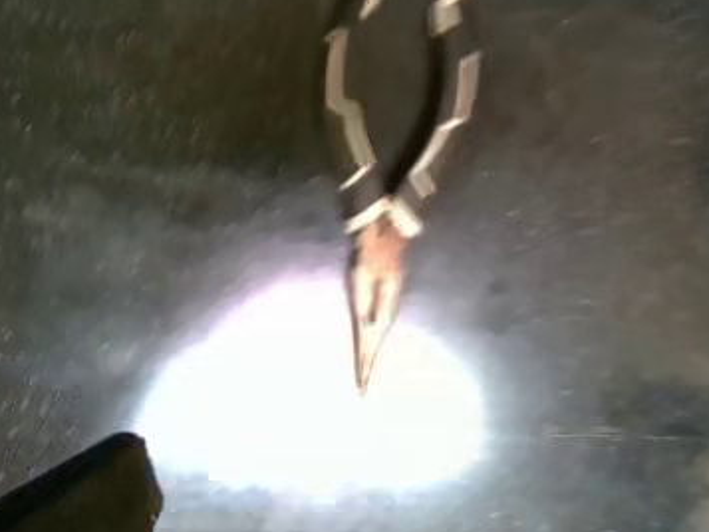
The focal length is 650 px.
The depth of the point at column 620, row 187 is 28.1 centimeters.
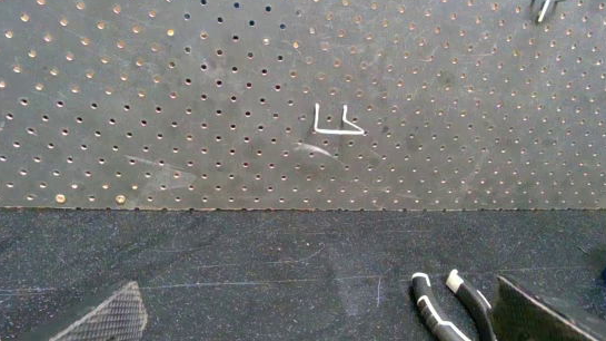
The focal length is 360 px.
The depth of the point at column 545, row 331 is 6.9 centimeters.
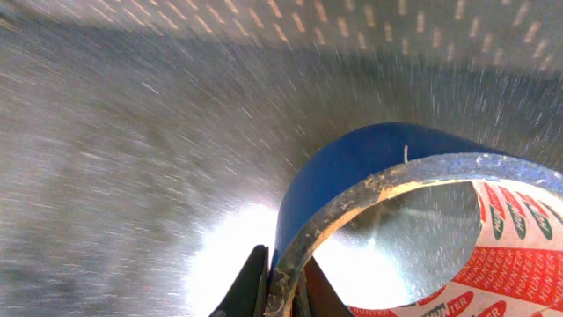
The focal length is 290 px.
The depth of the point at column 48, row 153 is 21.8 centimeters.
